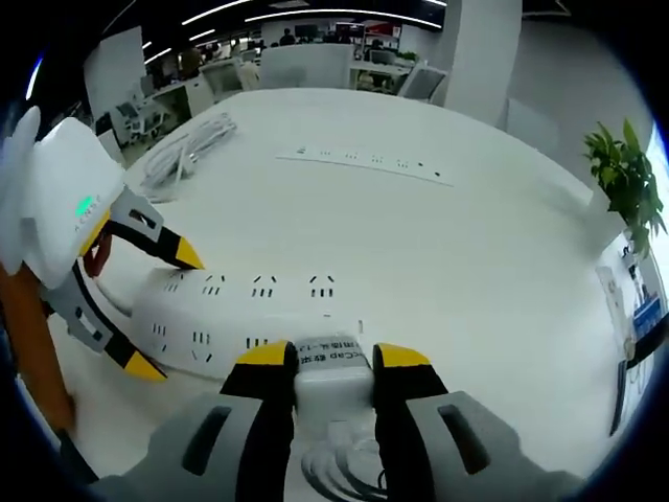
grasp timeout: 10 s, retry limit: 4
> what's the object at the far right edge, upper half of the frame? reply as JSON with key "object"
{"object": "potted plant"}
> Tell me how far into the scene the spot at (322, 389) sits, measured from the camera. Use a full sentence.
Measured from the camera, the spot at (322, 389) is 3.1 inches away.
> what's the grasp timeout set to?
The grasp timeout is 10 s.
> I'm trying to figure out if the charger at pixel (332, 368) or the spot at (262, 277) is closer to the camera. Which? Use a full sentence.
Between the charger at pixel (332, 368) and the spot at (262, 277), the one closer to the camera is the charger at pixel (332, 368).
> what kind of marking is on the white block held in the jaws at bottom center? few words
dark printed text, partly Chinese
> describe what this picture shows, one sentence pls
A fisheye view of a white table in an office, where a gripper with yellow-tipped fingers holds a white block near a white power strip, with a second gripper at the left.
